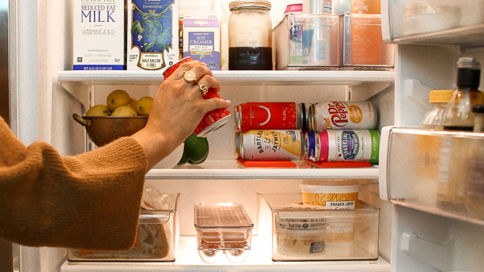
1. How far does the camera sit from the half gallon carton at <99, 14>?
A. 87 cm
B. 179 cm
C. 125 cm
C
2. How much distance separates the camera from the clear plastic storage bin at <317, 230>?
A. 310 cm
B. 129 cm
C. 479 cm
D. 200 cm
B
